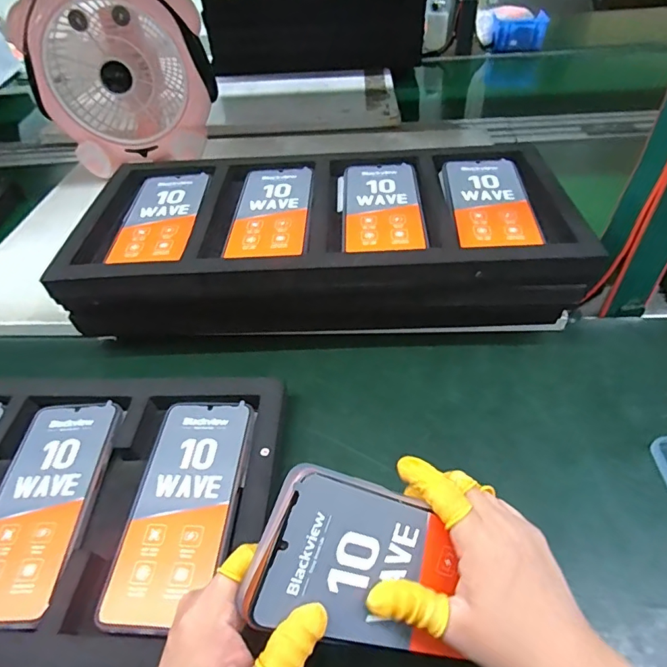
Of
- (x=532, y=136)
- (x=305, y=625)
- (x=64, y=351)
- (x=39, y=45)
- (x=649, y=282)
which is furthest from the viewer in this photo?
(x=532, y=136)

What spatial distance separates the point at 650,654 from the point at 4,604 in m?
0.427

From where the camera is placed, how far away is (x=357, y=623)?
0.249 meters

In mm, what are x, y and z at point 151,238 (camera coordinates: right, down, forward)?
(-180, -95, 463)

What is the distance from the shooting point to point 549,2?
6.184 feet

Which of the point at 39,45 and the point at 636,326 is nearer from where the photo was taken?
the point at 636,326

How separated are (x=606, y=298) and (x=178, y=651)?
1.532 feet

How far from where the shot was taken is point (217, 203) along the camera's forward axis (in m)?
0.494

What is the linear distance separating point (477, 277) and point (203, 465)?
10.92 inches

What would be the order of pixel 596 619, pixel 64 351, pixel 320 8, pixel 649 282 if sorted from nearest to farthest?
pixel 596 619 < pixel 649 282 < pixel 64 351 < pixel 320 8

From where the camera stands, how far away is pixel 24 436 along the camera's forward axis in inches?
16.42

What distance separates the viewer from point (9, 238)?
2.165ft

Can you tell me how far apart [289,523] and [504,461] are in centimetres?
22.5

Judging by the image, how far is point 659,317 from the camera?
47.5cm

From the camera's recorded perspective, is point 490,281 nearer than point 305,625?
No

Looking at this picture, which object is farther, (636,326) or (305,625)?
(636,326)

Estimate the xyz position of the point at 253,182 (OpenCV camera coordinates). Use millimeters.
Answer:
(-90, -171, 524)

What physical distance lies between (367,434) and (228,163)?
0.349m

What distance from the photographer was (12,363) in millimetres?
522

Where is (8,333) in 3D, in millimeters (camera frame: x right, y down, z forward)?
(-361, 0, 525)

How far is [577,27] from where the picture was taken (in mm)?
1934

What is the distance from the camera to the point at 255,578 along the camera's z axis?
0.228 meters

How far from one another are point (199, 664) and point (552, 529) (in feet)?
0.856
